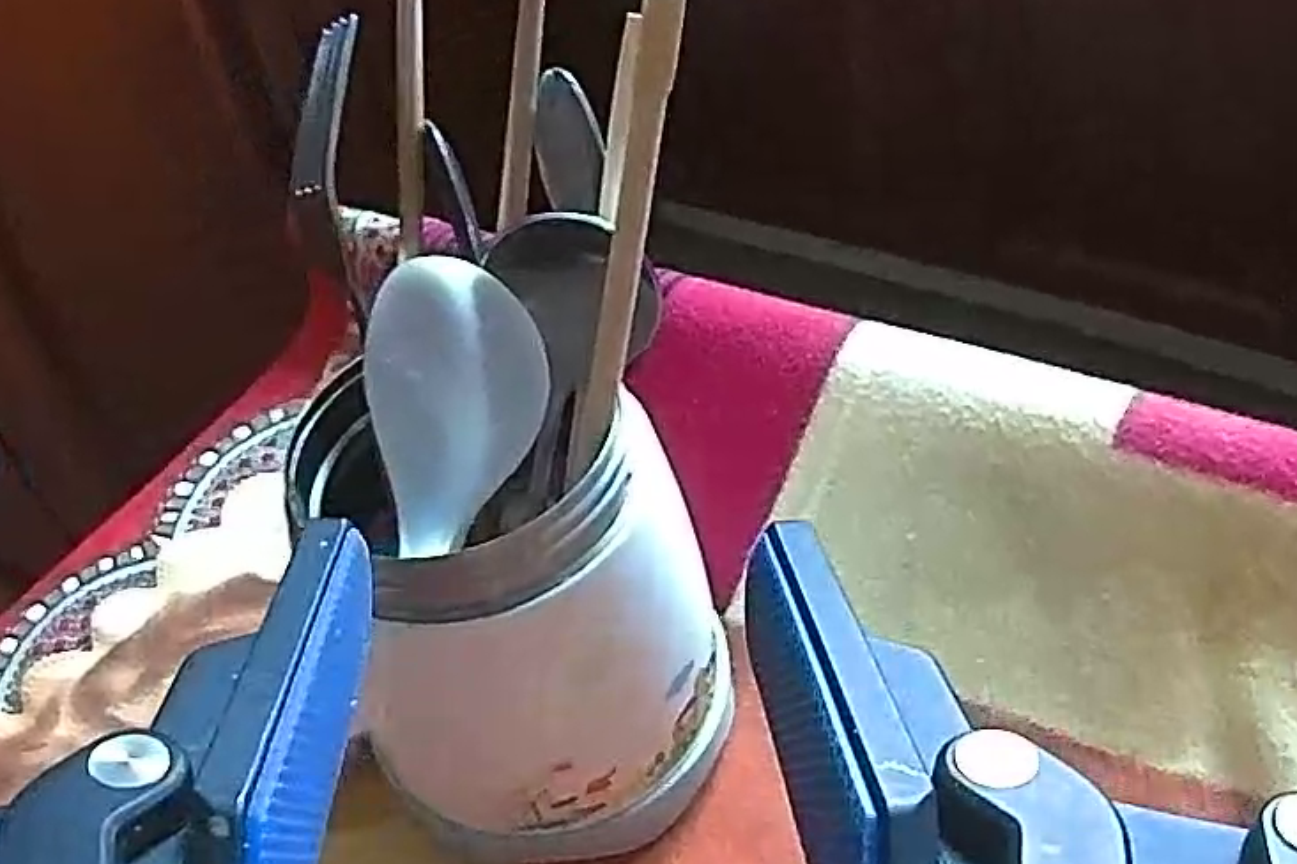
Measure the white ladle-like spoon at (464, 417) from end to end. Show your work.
Actual span ≈ 5.7 cm
Endpoints: (434, 258), (481, 506)
Apparent span = √((481 - 434)² + (506 - 258)²) = 252 px
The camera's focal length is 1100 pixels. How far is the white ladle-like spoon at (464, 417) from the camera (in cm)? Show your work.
Depth = focal length × actual span / apparent span = 1100 × 5.7 / 252 = 24.9 cm
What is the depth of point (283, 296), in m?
0.99
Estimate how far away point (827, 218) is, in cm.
121.3
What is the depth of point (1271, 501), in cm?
25.7
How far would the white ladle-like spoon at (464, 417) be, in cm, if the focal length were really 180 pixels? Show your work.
Depth = focal length × actual span / apparent span = 180 × 5.7 / 252 = 4.1 cm
